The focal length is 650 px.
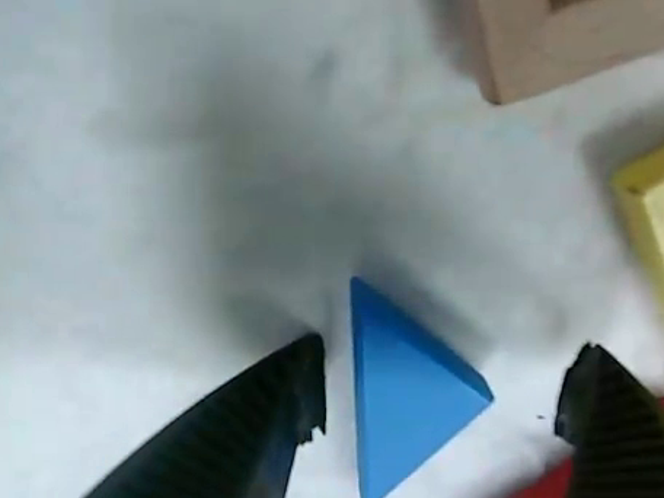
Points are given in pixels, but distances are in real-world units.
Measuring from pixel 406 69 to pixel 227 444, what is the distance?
0.203ft

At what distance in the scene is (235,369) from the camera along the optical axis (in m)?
0.117

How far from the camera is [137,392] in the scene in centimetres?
11.7

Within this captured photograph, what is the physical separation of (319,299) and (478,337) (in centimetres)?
3.1

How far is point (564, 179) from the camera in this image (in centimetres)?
11.0

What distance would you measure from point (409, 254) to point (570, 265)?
0.030 metres

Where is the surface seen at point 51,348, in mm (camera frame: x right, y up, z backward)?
(-47, -17, -111)

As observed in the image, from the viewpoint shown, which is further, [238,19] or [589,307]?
[589,307]

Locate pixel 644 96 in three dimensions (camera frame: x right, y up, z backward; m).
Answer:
(0.051, 0.025, -0.106)

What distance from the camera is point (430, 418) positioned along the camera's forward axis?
0.378ft

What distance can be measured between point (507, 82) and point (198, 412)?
0.068 meters

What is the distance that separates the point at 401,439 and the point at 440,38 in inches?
2.67

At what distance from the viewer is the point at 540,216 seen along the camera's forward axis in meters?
0.113

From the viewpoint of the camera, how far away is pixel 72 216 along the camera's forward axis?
10.2 cm

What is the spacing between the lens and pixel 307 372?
0.111 m

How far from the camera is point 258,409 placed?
0.102 meters

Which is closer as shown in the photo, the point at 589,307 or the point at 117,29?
the point at 117,29

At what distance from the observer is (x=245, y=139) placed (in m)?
0.101

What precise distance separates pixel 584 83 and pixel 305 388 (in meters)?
0.068

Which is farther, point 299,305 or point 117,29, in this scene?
point 299,305

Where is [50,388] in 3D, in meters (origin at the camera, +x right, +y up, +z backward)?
(-0.048, -0.024, -0.114)
